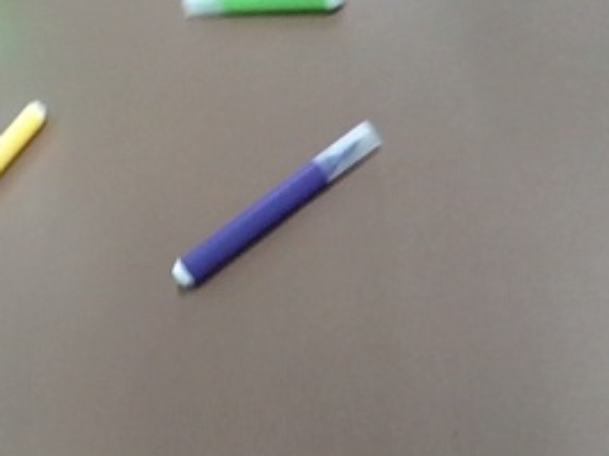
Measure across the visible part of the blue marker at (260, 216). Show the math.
Physical size ≈ 13.5 cm
Edge pixels: (176, 281), (374, 130)
Size in the image = √((374 - 176)² + (281 - 130)²) = 249 px
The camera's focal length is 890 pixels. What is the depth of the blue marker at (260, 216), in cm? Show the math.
Depth = focal length × physical size / size in the image = 890 × 13.5 / 249 = 48.3 cm
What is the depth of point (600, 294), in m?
0.375
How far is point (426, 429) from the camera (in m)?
0.371
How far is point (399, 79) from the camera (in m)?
0.509
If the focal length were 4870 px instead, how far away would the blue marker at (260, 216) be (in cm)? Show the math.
Depth = focal length × physical size / size in the image = 4870 × 13.5 / 249 = 264.0 cm
